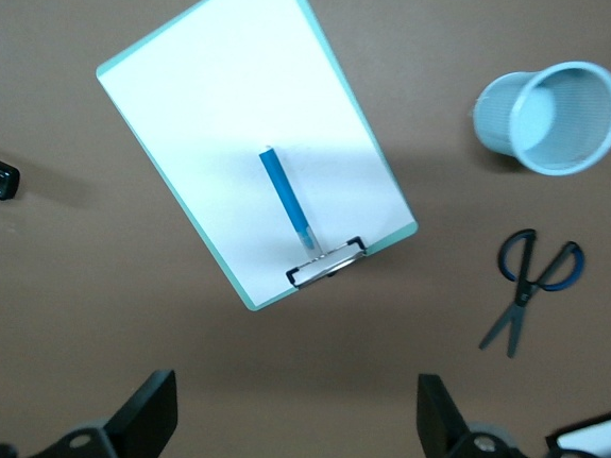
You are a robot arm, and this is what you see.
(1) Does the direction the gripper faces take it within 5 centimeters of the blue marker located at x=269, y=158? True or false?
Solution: False
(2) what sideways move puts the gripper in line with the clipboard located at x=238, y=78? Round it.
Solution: 8 centimeters left
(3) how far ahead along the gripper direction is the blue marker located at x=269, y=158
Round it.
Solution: About 28 centimeters
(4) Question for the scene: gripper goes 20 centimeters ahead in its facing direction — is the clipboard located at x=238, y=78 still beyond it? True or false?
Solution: True
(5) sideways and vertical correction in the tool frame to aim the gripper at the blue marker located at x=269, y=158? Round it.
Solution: 5 centimeters left / 11 centimeters up
